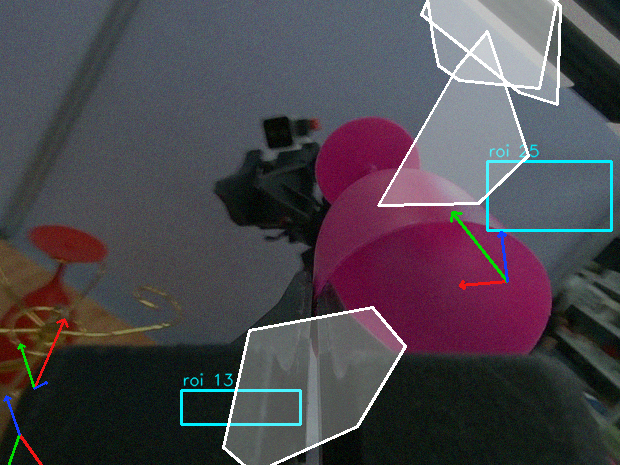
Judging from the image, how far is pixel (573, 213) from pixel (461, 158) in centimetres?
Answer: About 26.7 cm
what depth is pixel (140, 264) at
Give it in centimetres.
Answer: About 85.5 cm
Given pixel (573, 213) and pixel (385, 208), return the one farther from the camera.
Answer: Pixel (573, 213)
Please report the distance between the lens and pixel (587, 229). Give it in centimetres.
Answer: About 78.7 cm
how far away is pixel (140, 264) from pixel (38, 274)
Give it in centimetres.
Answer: About 20.2 cm
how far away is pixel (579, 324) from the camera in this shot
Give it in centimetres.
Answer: About 435.3 cm
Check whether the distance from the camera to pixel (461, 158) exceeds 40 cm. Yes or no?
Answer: Yes
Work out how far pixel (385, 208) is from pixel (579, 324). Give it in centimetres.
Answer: About 531.0 cm
